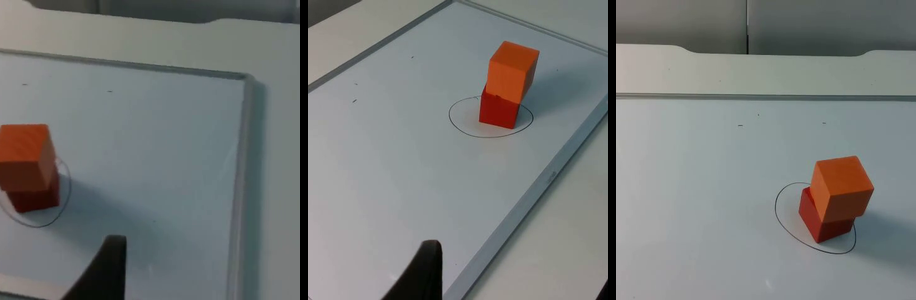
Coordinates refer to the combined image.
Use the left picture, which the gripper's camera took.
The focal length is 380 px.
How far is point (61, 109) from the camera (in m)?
0.564
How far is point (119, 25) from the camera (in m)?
0.732
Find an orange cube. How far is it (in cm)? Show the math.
Location: (22, 157)
Endpoints: (21, 124), (21, 191)
Size in the image = 191 - 124 = 67 px
Actual size ≈ 7.0 cm
Distance from the camera = focal length × actual size / size in the image = 380 × 7.0 / 67 = 39.7 cm
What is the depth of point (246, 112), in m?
0.543
